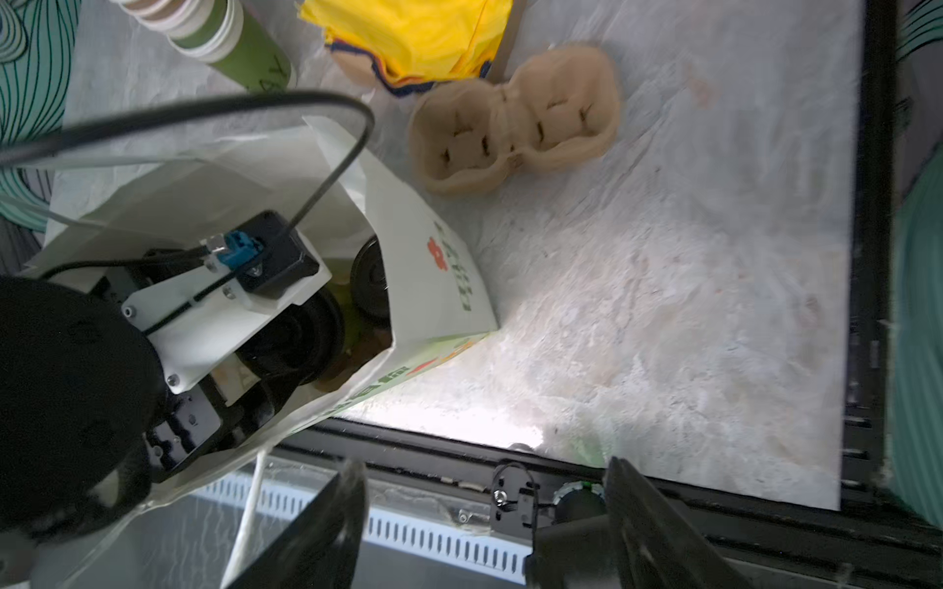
Question: Determine the left-right offset of the brown pulp cup carrier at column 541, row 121 from the fingertips. Report lengths in millimeters. A rough figure will do.
Answer: 65 mm right.

Question: As viewed from the wrist camera, by how much is the brown pulp cup carrier above or below the gripper's line in millimeters? A rough figure will do.
Answer: 81 mm up.

Question: Suppose you drive the end effector forward by 800 mm. Would you still come up short of the brown pulp cup carrier? Return a boolean.
Answer: False

